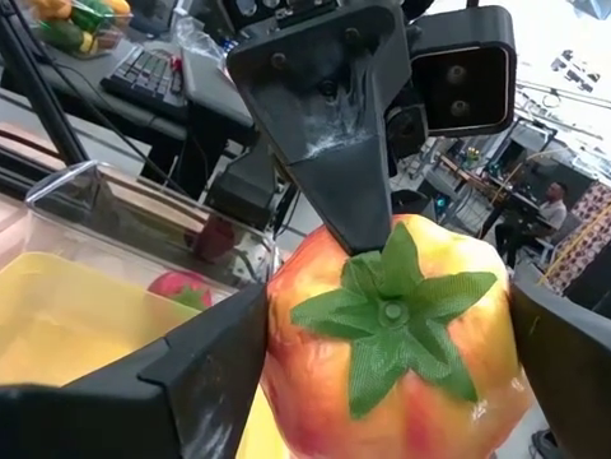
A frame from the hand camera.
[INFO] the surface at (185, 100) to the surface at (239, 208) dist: 64.4 centimeters
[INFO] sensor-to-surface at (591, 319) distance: 7.6 centimeters
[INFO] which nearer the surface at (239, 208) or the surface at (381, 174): the surface at (381, 174)
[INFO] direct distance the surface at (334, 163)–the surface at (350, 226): 2.4 centimeters
